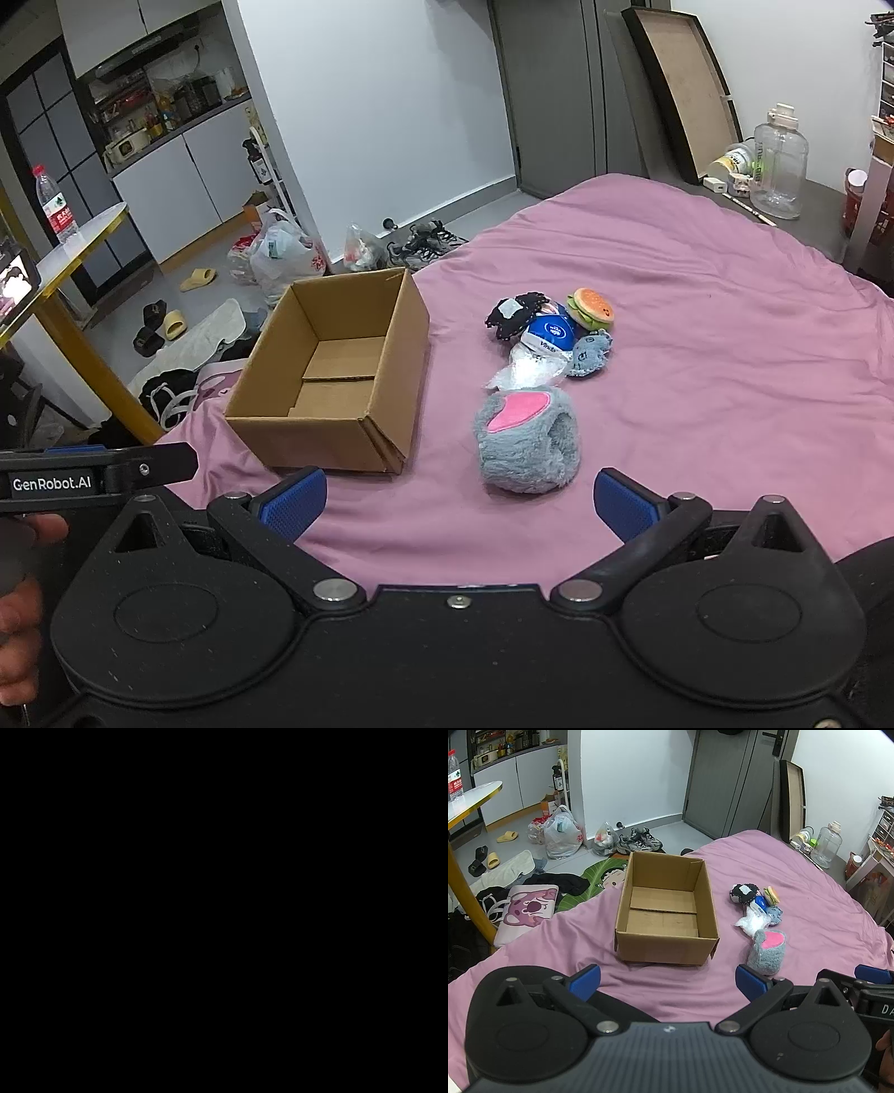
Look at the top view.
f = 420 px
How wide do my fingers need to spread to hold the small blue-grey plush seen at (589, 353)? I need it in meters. About 0.04 meters.
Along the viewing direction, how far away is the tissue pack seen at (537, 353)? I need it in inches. It's 16 inches away.
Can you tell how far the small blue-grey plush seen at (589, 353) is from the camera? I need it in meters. 0.40 meters or so.
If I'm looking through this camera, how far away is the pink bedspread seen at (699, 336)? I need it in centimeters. About 40 centimeters.
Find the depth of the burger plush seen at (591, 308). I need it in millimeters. That's 414 millimeters.
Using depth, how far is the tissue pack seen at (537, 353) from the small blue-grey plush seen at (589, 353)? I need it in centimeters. Estimated: 5 centimeters.
